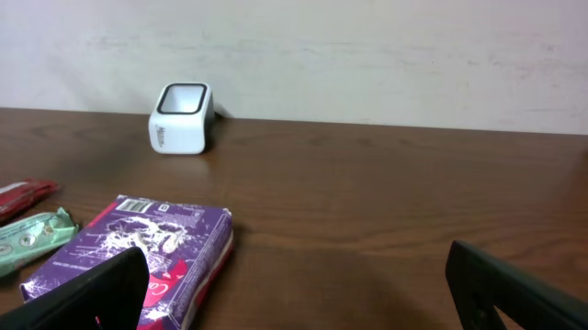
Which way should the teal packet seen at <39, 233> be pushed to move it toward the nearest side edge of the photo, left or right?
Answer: Left
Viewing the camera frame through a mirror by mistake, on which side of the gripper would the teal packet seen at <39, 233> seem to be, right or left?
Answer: Right
